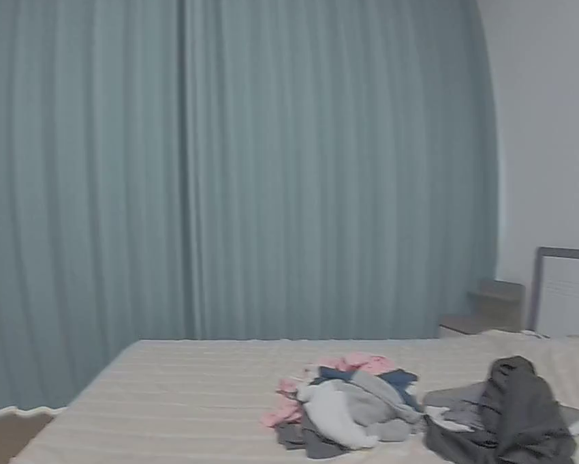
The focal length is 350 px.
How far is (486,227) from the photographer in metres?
2.054

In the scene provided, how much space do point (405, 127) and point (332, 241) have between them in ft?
2.430

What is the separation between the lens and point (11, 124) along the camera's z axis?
1445mm

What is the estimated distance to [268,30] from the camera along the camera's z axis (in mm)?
1785

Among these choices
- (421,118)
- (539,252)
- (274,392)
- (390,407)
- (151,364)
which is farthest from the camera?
(421,118)

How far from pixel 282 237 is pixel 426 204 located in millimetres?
812

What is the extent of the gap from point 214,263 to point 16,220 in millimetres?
1011

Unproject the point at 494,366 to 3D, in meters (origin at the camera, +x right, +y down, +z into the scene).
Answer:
(0.492, 0.278, 0.746)

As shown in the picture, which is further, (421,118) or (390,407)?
(421,118)

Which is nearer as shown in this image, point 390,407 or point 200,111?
point 390,407

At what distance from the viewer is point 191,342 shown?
1.394 m

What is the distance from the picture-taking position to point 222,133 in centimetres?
168.5

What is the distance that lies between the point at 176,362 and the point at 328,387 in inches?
24.94

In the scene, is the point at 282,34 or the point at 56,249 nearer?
the point at 56,249

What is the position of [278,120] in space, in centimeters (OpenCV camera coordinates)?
(-4.4, -53.7, 175.7)

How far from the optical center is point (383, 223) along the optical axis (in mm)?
1859

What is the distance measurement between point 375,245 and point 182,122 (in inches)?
43.48

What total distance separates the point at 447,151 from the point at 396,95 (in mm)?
408

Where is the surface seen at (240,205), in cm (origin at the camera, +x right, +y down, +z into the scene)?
(-22.6, -12.9, 168.5)

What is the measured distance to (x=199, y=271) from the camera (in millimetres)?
1605

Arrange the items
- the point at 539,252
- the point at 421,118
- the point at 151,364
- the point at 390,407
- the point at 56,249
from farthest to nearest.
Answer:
the point at 421,118 → the point at 539,252 → the point at 56,249 → the point at 151,364 → the point at 390,407

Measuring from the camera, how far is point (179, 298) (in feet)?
5.238

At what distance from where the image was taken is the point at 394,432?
0.640 metres
